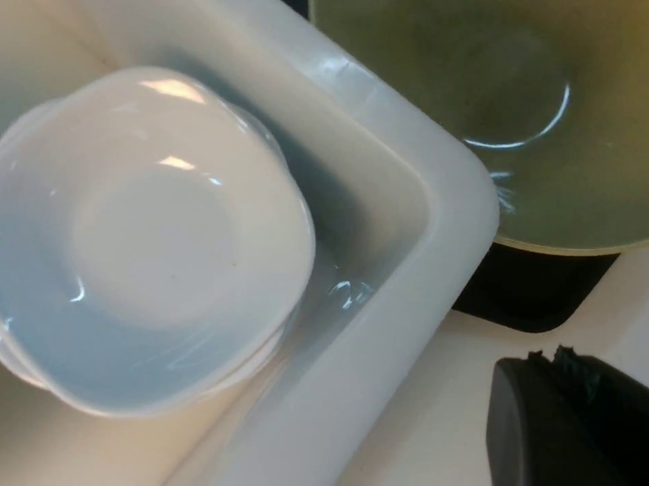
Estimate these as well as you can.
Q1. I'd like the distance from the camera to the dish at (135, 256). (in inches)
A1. Approx. 10.3 inches

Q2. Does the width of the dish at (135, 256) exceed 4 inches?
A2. Yes

